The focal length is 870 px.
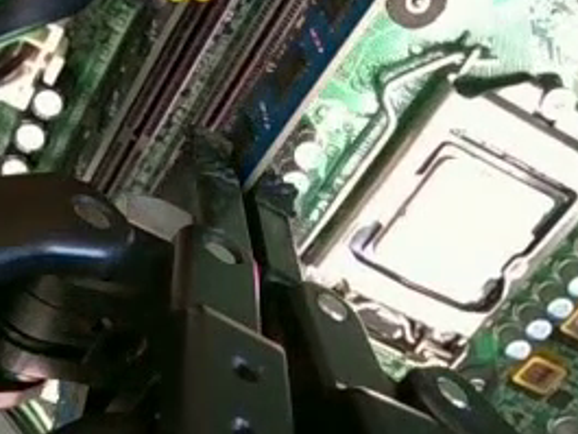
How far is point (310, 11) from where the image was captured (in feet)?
0.559

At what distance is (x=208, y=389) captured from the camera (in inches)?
3.38

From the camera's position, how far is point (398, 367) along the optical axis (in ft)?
0.730

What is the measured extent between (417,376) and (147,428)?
5.0cm

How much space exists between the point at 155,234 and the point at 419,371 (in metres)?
0.043

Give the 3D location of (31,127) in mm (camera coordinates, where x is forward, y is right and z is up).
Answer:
(172, -52, 18)

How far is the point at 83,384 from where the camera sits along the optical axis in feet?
0.354

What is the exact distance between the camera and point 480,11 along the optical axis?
182 mm

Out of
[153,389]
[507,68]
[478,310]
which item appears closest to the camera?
[153,389]

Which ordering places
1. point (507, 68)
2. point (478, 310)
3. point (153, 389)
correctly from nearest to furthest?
1. point (153, 389)
2. point (507, 68)
3. point (478, 310)

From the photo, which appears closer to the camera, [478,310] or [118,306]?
[118,306]

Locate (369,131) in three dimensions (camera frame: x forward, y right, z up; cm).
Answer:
(19.2, 1.7, 1.8)

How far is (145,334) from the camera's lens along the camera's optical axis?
0.110m

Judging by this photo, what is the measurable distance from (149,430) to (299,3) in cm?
10.8

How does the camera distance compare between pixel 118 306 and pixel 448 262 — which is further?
pixel 448 262

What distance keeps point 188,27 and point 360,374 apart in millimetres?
86

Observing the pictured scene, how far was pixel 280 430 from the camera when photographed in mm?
87

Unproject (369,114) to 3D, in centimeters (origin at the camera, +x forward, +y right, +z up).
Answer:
(19.0, 1.7, 2.2)

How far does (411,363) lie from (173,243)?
0.113 m

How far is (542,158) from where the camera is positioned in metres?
0.195

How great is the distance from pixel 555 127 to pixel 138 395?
0.127m

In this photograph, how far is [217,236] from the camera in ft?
0.417
